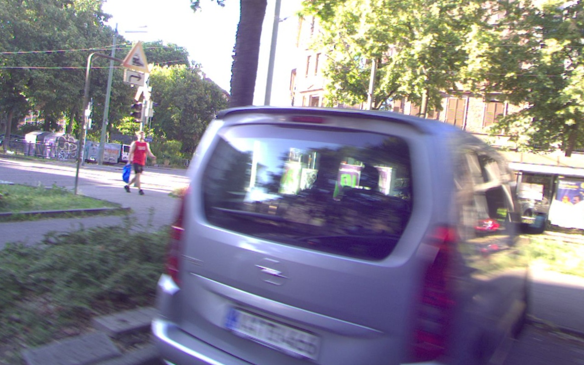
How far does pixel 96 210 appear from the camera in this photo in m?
8.86

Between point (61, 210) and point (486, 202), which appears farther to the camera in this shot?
point (61, 210)

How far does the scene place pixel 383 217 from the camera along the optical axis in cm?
201

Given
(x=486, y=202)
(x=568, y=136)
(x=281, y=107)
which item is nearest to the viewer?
(x=486, y=202)

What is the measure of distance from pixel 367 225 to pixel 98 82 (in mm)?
40975

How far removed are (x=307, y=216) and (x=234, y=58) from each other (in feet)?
13.9

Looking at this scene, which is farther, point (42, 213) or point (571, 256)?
point (571, 256)

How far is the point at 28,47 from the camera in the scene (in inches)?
1309

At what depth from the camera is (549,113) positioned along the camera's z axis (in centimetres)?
1793

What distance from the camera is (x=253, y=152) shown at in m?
2.56

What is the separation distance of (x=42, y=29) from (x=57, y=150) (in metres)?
17.3

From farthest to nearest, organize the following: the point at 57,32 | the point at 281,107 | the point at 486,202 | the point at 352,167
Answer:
1. the point at 57,32
2. the point at 281,107
3. the point at 486,202
4. the point at 352,167

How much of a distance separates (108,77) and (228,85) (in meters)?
30.0

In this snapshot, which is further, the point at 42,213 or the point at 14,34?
the point at 14,34

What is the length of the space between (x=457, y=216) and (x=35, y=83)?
3670cm

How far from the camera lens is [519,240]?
3374 mm

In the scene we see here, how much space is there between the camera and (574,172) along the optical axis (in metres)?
17.0

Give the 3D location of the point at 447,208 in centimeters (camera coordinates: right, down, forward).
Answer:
(67, 11, 192)

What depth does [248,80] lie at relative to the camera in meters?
5.81

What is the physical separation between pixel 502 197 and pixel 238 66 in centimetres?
395

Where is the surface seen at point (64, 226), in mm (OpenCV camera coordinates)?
(-3739, 699, 7625)

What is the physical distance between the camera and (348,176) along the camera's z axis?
6.80 ft

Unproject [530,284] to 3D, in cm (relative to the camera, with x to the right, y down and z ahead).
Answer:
(235, 97, 440)
